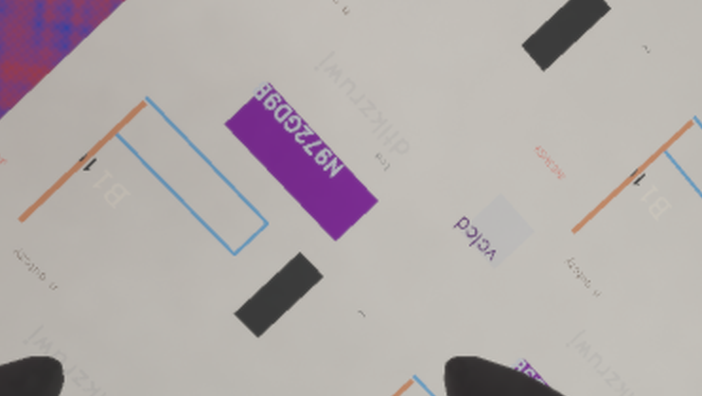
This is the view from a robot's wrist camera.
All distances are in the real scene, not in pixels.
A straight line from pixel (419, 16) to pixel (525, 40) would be 2.4 cm long.
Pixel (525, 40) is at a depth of 16.7 cm.
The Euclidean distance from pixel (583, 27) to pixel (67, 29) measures 10.9 cm.
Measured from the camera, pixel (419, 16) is 16.3 cm away.
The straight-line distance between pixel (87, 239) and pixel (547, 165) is 10.1 cm.
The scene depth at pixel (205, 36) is 15.7 cm.
